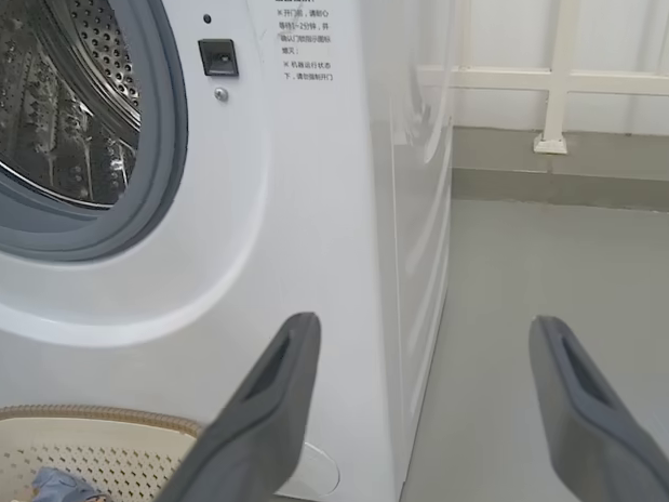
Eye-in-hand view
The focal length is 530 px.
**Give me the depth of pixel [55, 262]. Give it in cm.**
Pixel [55, 262] sits about 47.5 cm away.

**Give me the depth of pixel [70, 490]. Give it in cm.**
Pixel [70, 490] sits about 55.6 cm away.

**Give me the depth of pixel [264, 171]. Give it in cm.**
Pixel [264, 171] sits about 35.1 cm away.

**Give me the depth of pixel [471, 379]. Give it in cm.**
Pixel [471, 379] sits about 68.1 cm away.

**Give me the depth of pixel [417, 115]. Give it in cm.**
Pixel [417, 115] sits about 43.7 cm away.

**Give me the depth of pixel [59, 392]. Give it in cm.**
Pixel [59, 392] sits about 54.4 cm away.

